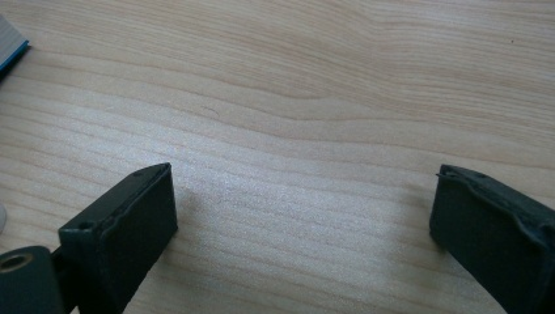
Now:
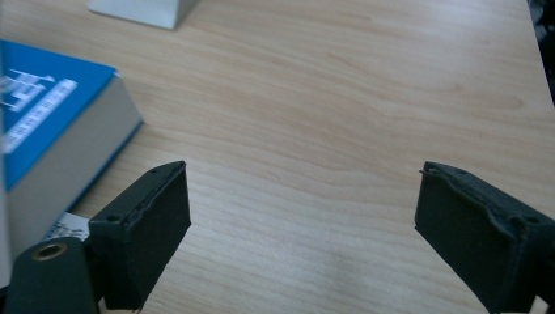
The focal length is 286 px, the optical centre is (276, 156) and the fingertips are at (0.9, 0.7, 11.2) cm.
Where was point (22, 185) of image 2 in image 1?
out of view
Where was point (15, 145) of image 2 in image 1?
out of view
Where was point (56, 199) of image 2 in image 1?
out of view
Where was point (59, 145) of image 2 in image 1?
out of view
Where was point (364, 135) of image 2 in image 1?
[343, 49]
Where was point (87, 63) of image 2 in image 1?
out of view
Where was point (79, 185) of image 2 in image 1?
out of view
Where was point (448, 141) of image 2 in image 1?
[464, 53]
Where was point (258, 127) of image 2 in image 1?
[193, 46]
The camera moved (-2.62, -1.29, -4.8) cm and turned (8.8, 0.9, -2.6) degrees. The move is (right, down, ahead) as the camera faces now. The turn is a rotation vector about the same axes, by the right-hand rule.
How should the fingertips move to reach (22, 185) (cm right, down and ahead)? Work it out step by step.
Match in image 1: out of view, so can't triangulate
Estimated depth ≈ 11.3 cm
Right of the camera ≈ -10.2 cm
Down from the camera ≈ 1.2 cm
Offset = (right, down, depth) − fingertips = (-10.2, 1.2, 11.3) − (0.9, 0.7, 11.2) = (-11.1, 0.5, 0.1) cm
Would closing now pinch that exact spot? no
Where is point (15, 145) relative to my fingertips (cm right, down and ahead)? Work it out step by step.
Match in image 1: out of view, so can't triangulate
Estimated depth ≈ 11.8 cm
Right of the camera = (x − centre x) × depth / focal length = (15 − 276) × 11.8 / 286 = -10.8 cm
Down from the camera = (y − centre y) × depth / focal length = (145 − 156) × 11.8 / 286 = -0.5 cm
Offset = (right, down, depth) − fingertips = (-10.8, -0.5, 11.8) − (0.9, 0.7, 11.2) = (-11.7, -1.2, 0.6) cm
Would closing now pinch that exact spot? no
